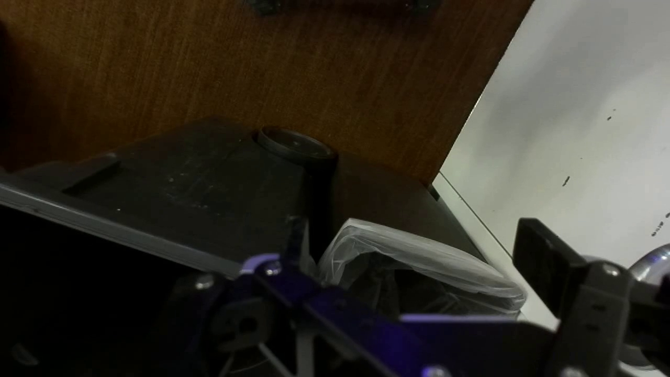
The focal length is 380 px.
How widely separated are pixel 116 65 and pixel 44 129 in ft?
1.132

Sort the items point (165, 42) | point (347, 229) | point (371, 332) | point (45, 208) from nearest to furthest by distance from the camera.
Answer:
1. point (371, 332)
2. point (45, 208)
3. point (347, 229)
4. point (165, 42)

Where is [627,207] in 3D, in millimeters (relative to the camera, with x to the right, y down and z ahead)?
(418, 26, 557)

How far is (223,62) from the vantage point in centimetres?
119.1

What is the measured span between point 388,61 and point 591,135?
2.151 ft

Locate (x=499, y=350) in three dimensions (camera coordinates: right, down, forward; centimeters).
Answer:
(3.6, 3.6, 8.6)

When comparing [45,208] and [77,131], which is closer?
[45,208]

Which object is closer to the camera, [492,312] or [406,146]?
[492,312]

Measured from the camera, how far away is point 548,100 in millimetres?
850

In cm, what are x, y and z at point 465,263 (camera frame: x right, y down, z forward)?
(22.3, 13.0, 67.8)

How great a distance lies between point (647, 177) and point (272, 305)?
24.90 inches

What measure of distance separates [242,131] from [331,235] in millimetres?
578

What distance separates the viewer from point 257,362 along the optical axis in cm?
78.7

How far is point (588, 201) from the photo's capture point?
634 millimetres

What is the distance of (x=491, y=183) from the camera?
3.161 ft

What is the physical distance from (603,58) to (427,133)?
0.583m

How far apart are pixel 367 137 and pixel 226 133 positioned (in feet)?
1.491

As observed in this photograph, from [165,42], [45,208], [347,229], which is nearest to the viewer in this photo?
[45,208]

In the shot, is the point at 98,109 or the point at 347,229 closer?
the point at 347,229

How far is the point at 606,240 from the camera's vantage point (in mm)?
573

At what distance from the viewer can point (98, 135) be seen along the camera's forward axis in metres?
1.278

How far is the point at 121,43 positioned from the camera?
46.17 inches

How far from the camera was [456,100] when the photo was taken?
121.8cm
